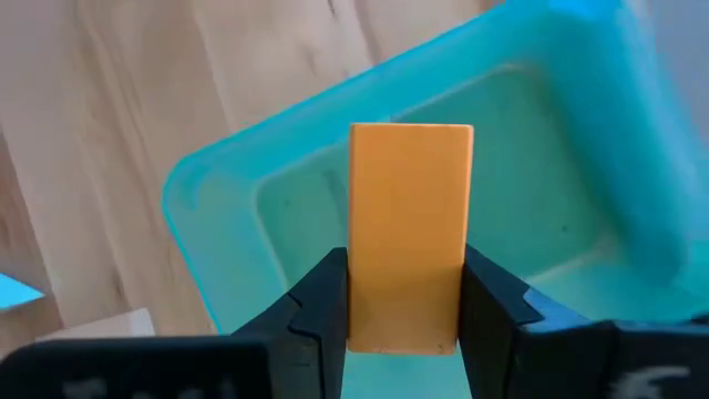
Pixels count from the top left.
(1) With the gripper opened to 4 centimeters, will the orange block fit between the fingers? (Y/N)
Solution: Y
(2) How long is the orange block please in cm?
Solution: 5.7 centimeters
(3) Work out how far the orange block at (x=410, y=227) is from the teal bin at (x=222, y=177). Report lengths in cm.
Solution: 14.3 centimeters
